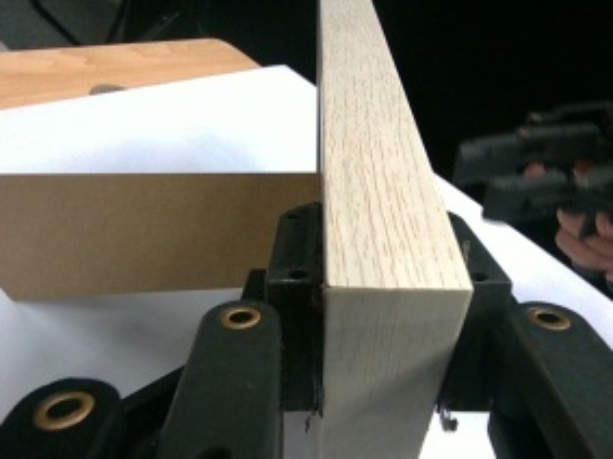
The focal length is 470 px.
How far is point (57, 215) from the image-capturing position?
0.242m

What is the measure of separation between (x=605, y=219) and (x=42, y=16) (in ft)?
6.344

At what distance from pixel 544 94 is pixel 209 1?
3.270 feet

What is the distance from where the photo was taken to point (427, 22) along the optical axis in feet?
3.321

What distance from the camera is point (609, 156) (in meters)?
0.253

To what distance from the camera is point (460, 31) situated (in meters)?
0.990

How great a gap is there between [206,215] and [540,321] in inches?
7.85

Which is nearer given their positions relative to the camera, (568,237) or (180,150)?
(568,237)

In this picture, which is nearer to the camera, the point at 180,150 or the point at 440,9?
the point at 180,150

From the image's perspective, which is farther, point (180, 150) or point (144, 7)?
point (144, 7)

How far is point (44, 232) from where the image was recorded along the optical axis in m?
0.240

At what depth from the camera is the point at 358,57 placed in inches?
6.57

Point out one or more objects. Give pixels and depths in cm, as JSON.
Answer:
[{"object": "matt brown cardboard stand", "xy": [146, 234], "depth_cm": 24.5}]

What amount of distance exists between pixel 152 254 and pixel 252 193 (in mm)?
60

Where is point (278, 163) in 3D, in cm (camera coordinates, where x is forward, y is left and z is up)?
(43.3, 2.6, 6.0)

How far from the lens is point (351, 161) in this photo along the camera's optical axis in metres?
0.094

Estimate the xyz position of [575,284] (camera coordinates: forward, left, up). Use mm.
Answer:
(517, -303, -62)

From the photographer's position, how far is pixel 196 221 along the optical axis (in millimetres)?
248
